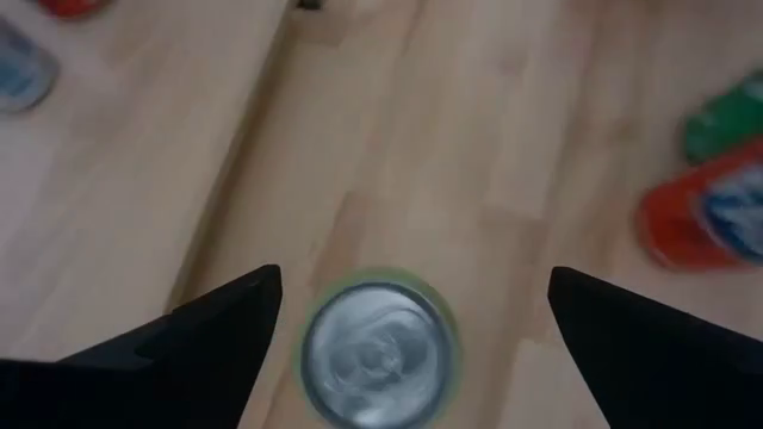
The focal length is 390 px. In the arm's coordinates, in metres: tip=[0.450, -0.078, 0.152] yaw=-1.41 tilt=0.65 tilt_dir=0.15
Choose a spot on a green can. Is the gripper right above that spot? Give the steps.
Green can: pixel (721, 126)
Spot straight below the gripper: (412, 297)
Offset right in the image ≈ 0.197 m
Offset up in the image ≈ 0.107 m
Image right, in the arm's axes = (cos(yaw), sin(yaw)) = (cos(-1.41), sin(-1.41)) = (0.160, -0.987)
Image up, in the arm's axes = (-sin(yaw), cos(yaw)) = (0.987, 0.160)
Move = offset right × image right + offset up × image up = 0.197 × (0.160, -0.987) + 0.107 × (0.987, 0.160) = (0.137, -0.177) m
Target = tip + move = (0.450, -0.078) + (0.137, -0.177) = (0.587, -0.255) m
Length of the move = √(0.137² + (-0.177)²) = 0.224 m
Lined up (within 0.02 m)? 0.224 ≥ 0.02, so no
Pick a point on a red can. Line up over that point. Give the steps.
Red can: pixel (700, 212)
Spot straight below the gripper: (412, 297)
Offset right in the image ≈ 0.156 m
Offset up in the image ≈ 0.047 m
Image right, in the arm's axes = (cos(yaw), sin(yaw)) = (cos(-1.41), sin(-1.41)) = (0.160, -0.987)
Image up, in the arm's axes = (-sin(yaw), cos(yaw)) = (0.987, 0.160)
Move = offset right × image right + offset up × image up = 0.156 × (0.160, -0.987) + 0.047 × (0.987, 0.160) = (0.071, -0.146) m
Target = tip + move = (0.450, -0.078) + (0.071, -0.146) = (0.521, -0.224) m
Length of the move = √(0.071² + (-0.146)²) = 0.162 m
Lined up before moving (within 0.02 m)? 0.162 ≥ 0.02, so no
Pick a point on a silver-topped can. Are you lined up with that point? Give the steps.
Silver-topped can: pixel (28, 63)
Spot straight below the gripper: (412, 297)
Offset right in the image ≈ -0.228 m
Offset up in the image ≈ 0.146 m
Image right, in the arm's axes = (cos(yaw), sin(yaw)) = (cos(-1.41), sin(-1.41)) = (0.160, -0.987)
Image up, in the arm's axes = (-sin(yaw), cos(yaw)) = (0.987, 0.160)
Move = offset right × image right + offset up × image up = -0.228 × (0.160, -0.987) + 0.146 × (0.987, 0.160) = (0.108, 0.248) m
Target = tip + move = (0.450, -0.078) + (0.108, 0.248) = (0.558, 0.170) m
Length of the move = √(0.108² + 0.248²) = 0.270 m
Lined up (within 0.02 m)? 0.270 ≥ 0.02, so no
